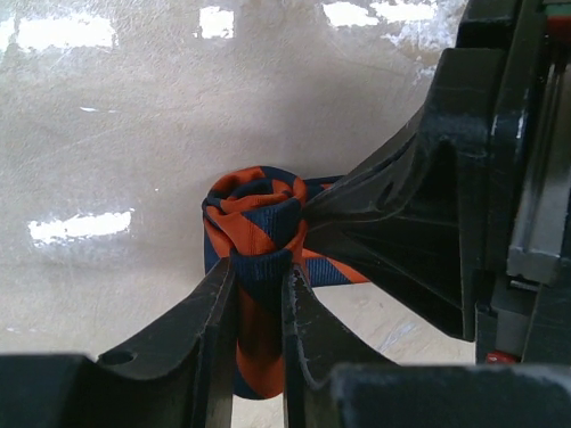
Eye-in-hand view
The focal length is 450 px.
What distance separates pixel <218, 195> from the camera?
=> 0.168 metres
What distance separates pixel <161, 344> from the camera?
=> 0.080 metres
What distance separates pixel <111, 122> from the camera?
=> 0.180 metres
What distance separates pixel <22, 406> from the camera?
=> 0.032 metres
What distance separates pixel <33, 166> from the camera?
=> 0.179 metres
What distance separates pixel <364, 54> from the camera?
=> 0.192 metres
